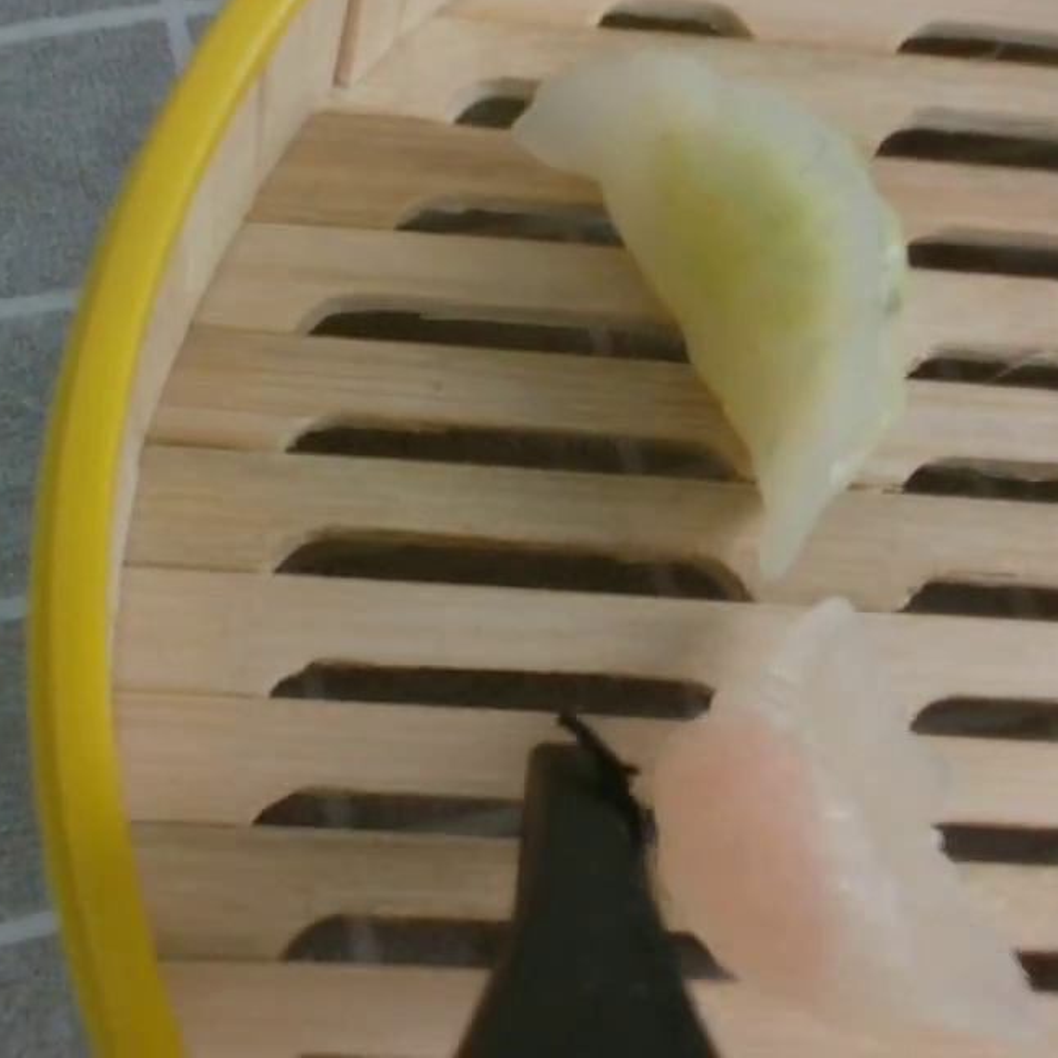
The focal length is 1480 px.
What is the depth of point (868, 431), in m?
0.16
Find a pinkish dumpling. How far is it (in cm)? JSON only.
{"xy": [801, 847], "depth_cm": 14.9}
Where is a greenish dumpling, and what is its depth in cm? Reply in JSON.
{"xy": [749, 290], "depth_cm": 16.1}
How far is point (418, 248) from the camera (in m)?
0.17
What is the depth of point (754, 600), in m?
0.17
